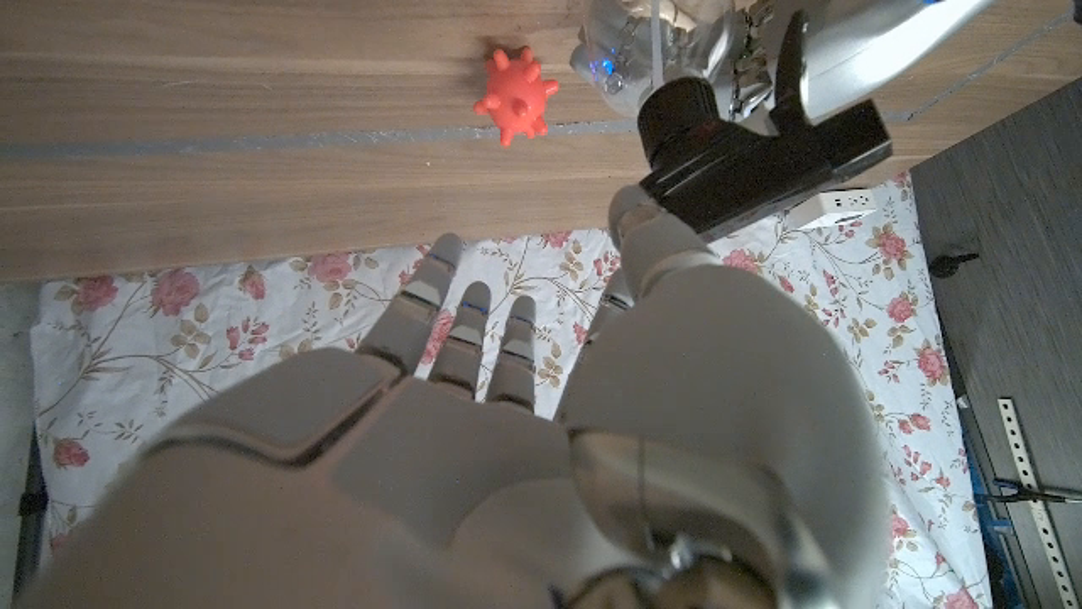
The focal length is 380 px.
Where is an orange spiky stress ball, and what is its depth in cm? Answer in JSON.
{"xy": [513, 93], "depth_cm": 29.0}
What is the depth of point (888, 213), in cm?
83.0
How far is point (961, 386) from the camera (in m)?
1.58
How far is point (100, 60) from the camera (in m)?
0.25
